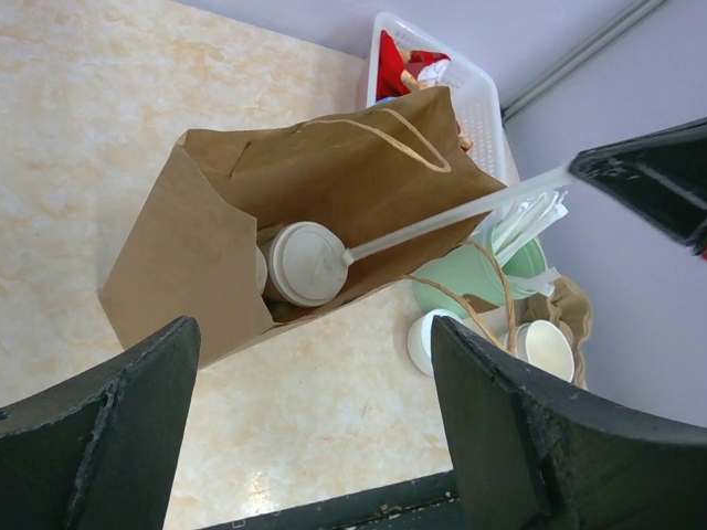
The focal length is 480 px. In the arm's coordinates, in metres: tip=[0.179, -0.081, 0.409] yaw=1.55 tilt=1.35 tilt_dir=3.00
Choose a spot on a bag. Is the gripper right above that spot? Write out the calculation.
Bag: at (362, 171)
Where the gripper would land: (124, 439)
Error right in the image ≈ 0.144 m
Error up in the image ≈ 0.225 m
Image right, in the arm's axes = (cos(yaw), sin(yaw)) = (cos(1.55), sin(1.55)) = (0.021, 1.000)
Image up, in the arm's axes = (-sin(yaw), cos(yaw)) = (-1.000, 0.021)
Move = error right · image right + error up · image up = 0.144 · (0.021, 1.000) + 0.225 · (-1.000, 0.021) = (-0.222, 0.149) m
Goal = tip + move = (0.179, -0.081) + (-0.222, 0.149) = (-0.043, 0.068) m
Length of the move = √((-0.222)² + 0.149²) = 0.267 m
Lined up (within 0.02 m)? 0.267 ≥ 0.02, so no
